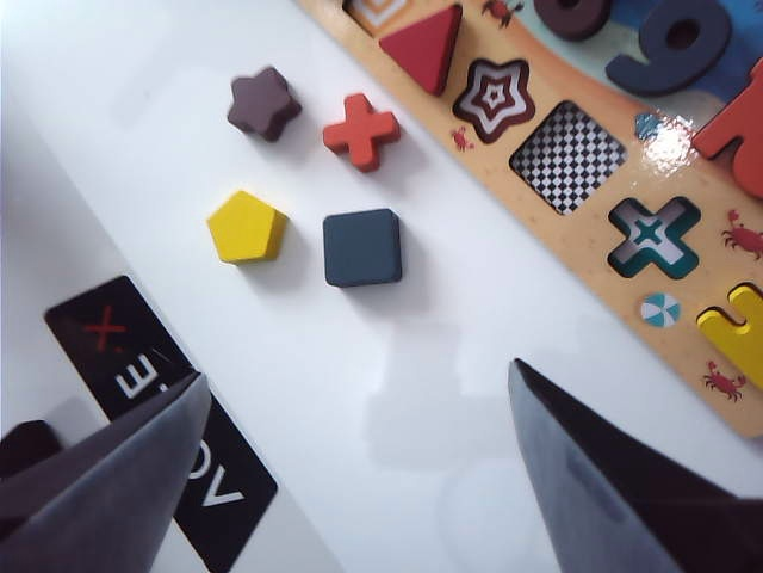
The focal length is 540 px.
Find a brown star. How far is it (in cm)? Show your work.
Pixel: (264, 104)
Edges: (233, 79), (286, 124)
Size in the image = sqrt((286 - 233)^2 + (124 - 79)^2) = 70 px
Real size: about 3.5 cm
Depth = focal length * real size / size in the image = 540 * 3.5 / 70 = 27.0 cm
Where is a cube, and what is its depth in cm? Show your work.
Pixel: (364, 247)
Edges: (324, 251), (401, 245)
Size in the image = sqrt((401 - 324)^2 + (251 - 245)^2) = 77 px
Real size: about 3.6 cm
Depth = focal length * real size / size in the image = 540 * 3.6 / 77 = 25.2 cm
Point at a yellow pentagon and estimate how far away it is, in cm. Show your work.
Pixel: (247, 226)
Edges: (211, 214), (278, 250)
Size in the image = sqrt((278 - 211)^2 + (250 - 214)^2) = 76 px
Real size: about 3.8 cm
Depth = focal length * real size / size in the image = 540 * 3.8 / 76 = 27.0 cm
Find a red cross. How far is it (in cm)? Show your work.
Pixel: (360, 130)
Edges: (347, 154), (377, 111)
Size in the image = sqrt((377 - 347)^2 + (154 - 111)^2) = 52 px
Real size: about 2.5 cm
Depth = focal length * real size / size in the image = 540 * 2.5 / 52 = 26.0 cm
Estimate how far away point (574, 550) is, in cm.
8.6
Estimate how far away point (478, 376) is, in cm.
24.5
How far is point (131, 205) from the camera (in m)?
0.302
